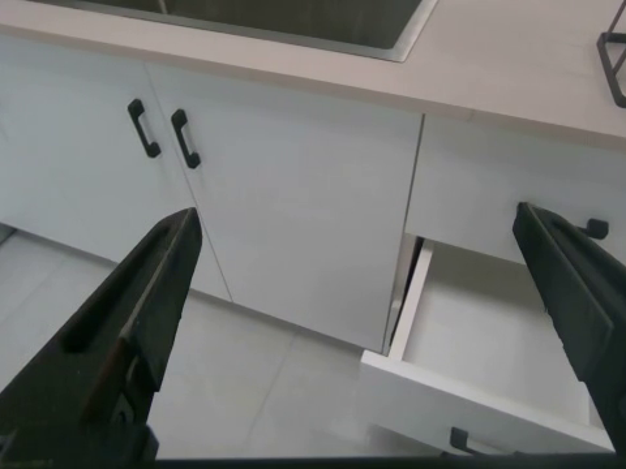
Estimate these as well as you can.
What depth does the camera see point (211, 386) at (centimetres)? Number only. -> 101.1
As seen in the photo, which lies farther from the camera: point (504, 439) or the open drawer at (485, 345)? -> open drawer at (485, 345)
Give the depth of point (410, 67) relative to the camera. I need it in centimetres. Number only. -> 48.9
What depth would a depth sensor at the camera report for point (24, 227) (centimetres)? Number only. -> 115.1
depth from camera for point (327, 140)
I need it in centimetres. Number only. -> 54.8
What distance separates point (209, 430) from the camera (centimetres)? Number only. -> 95.5
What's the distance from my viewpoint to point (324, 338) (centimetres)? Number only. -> 106.7
